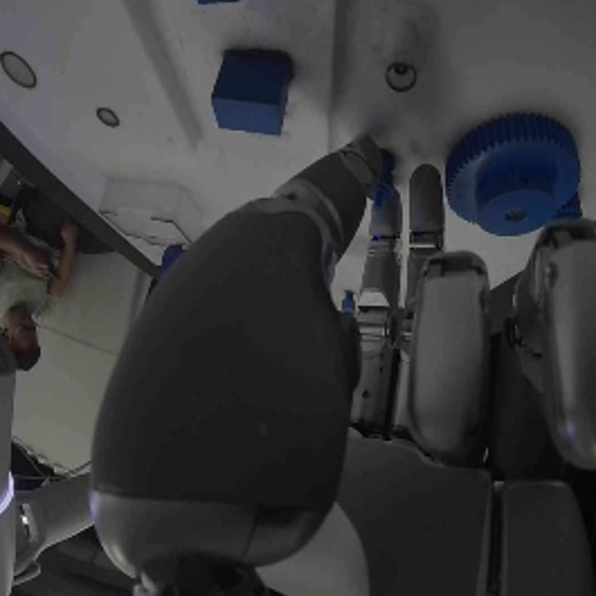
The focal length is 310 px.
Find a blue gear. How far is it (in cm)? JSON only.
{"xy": [513, 174], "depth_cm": 10.9}
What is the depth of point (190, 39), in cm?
8.5
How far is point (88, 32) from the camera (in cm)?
7.9
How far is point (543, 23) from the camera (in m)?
0.07
